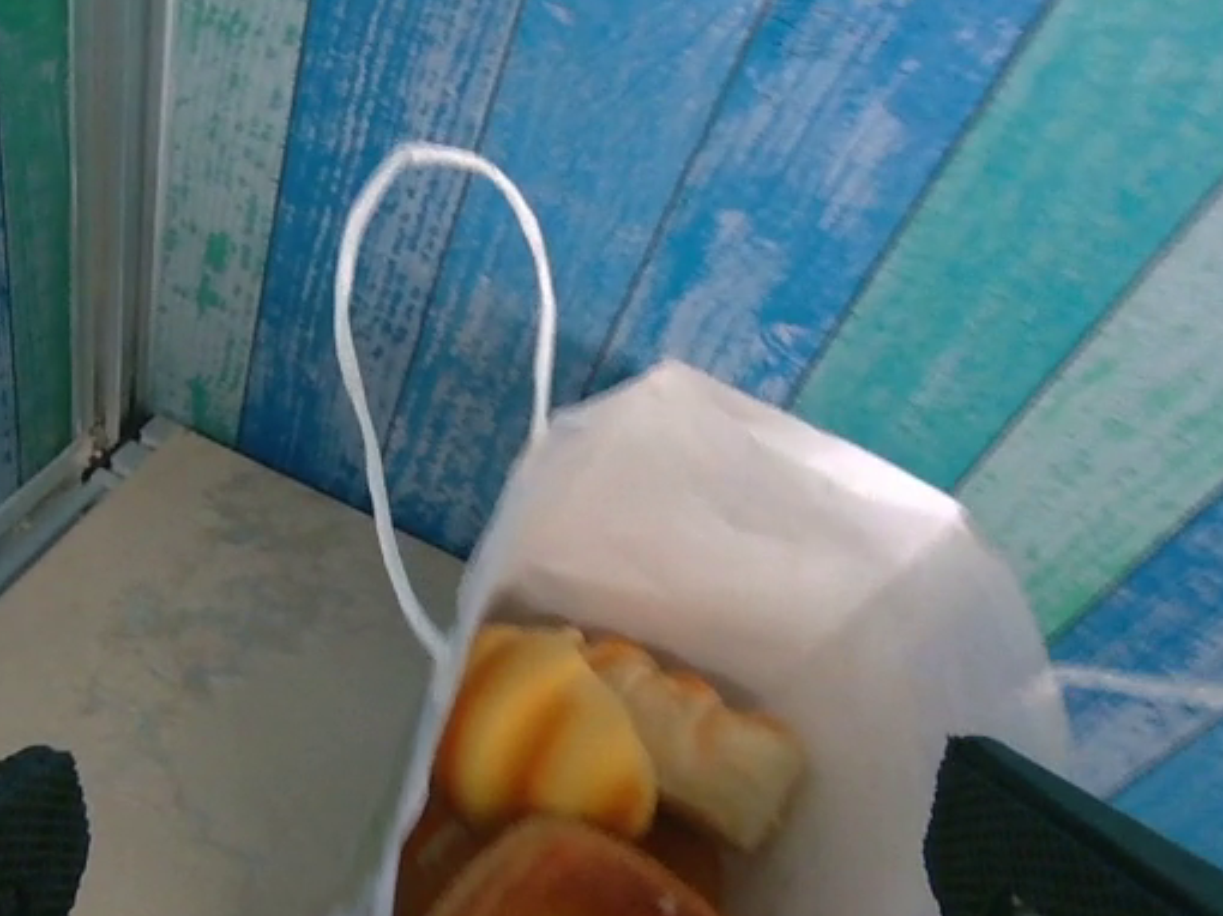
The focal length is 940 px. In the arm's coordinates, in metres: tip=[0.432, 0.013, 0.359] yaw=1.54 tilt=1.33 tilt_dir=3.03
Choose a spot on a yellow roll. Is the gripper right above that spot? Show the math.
Yellow roll: at (543, 732)
Going straight down, the gripper lands: below the image
Error right in the image ~ 0.061 m
Error up in the image ~ 0.111 m
Image right, in the arm's axes = (cos(yaw), sin(yaw)) = (cos(1.54), sin(1.54)) = (0.031, 1.000)
Image up, in the arm's axes = (-sin(yaw), cos(yaw)) = (-1.000, 0.031)
Move = error right * image right + error up * image up = 0.061 * (0.031, 1.000) + 0.111 * (-1.000, 0.031) = (-0.109, 0.064) m
Goal = tip + move = (0.432, 0.013) + (-0.109, 0.064) = (0.323, 0.077) m
Distance to move = sqrt((-0.109)**2 + 0.064**2) = 0.126 m
Lined up (within 0.02 m)? 0.126 >= 0.02, so no
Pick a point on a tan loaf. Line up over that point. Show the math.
Tan loaf: at (711, 761)
Going straight down, the gripper lands: below the image
Error right in the image ~ 0.130 m
Error up in the image ~ 0.126 m
Image right, in the arm's axes = (cos(yaw), sin(yaw)) = (cos(1.54), sin(1.54)) = (0.031, 1.000)
Image up, in the arm's axes = (-sin(yaw), cos(yaw)) = (-1.000, 0.031)
Move = error right * image right + error up * image up = 0.130 * (0.031, 1.000) + 0.126 * (-1.000, 0.031) = (-0.122, 0.134) m
Goal = tip + move = (0.432, 0.013) + (-0.122, 0.134) = (0.310, 0.147) m
Distance to move = sqrt((-0.122)**2 + 0.134**2) = 0.181 m
Lined up before the move (within 0.02 m)? 0.181 >= 0.02, so no
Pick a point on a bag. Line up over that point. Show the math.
Bag: at (854, 588)
Going straight down, the gripper lands: below the image
Error right in the image ~ 0.169 m
Error up in the image ~ 0.171 m
Image right, in the arm's axes = (cos(yaw), sin(yaw)) = (cos(1.54), sin(1.54)) = (0.031, 1.000)
Image up, in the arm's axes = (-sin(yaw), cos(yaw)) = (-1.000, 0.031)
Move = error right * image right + error up * image up = 0.169 * (0.031, 1.000) + 0.171 * (-1.000, 0.031) = (-0.166, 0.174) m
Goal = tip + move = (0.432, 0.013) + (-0.166, 0.174) = (0.266, 0.187) m
Distance to move = sqrt((-0.166)**2 + 0.174**2) = 0.240 m
Lined up before the move (within 0.02 m)? 0.240 >= 0.02, so no
